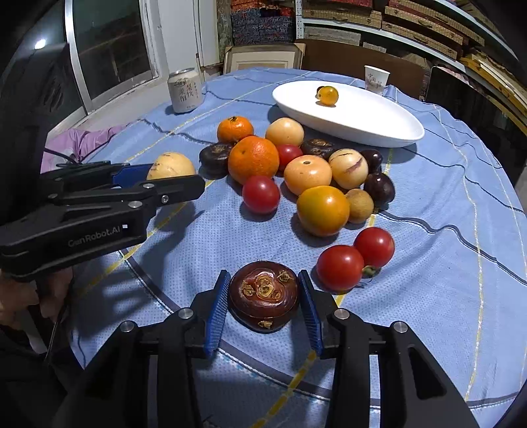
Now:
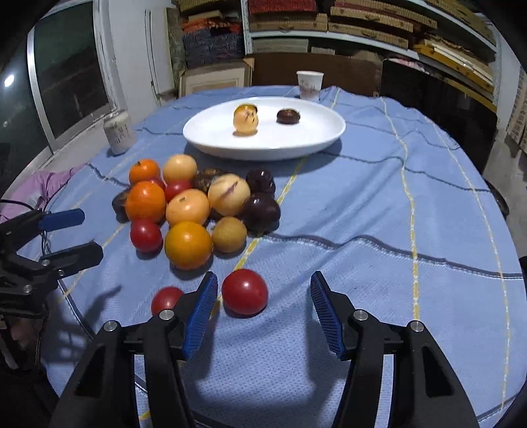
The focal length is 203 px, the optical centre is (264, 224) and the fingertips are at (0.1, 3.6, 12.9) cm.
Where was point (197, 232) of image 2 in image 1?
[339, 197]
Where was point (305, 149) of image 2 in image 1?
[395, 141]
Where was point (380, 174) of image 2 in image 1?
[452, 178]
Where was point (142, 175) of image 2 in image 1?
[239, 132]
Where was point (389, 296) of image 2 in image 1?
[466, 279]
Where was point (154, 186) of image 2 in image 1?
[269, 143]
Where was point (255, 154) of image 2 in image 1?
[354, 135]
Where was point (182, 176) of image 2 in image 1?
[292, 140]
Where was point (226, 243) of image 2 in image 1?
[359, 213]
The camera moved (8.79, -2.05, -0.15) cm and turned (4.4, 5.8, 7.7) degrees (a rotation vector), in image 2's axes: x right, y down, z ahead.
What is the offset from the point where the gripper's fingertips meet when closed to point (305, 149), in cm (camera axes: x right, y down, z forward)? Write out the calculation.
Same point in image 1: (395, 141)
Lens distortion: too large to triangulate
Estimated depth: about 21.9 cm
Right of the camera: about 4.7 cm
Down from the camera: about -8.6 cm
From the fingertips = (right, down, depth) - fingertips = (4.7, -8.6, 21.9) - (0.1, 3.6, 12.9) = (4.6, -12.2, 9.0) cm
Is that point where the fingertips would close? no
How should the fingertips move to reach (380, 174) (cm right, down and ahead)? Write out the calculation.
Same point in image 1: (452, 178)
Lens distortion: too large to triangulate
Estimated depth: about 21.9 cm
Right of the camera: about 14.4 cm
Down from the camera: about -6.2 cm
From the fingertips = (right, down, depth) - fingertips = (14.4, -6.2, 21.9) - (0.1, 3.6, 12.9) = (14.3, -9.8, 9.0) cm
Is that point where the fingertips would close? no
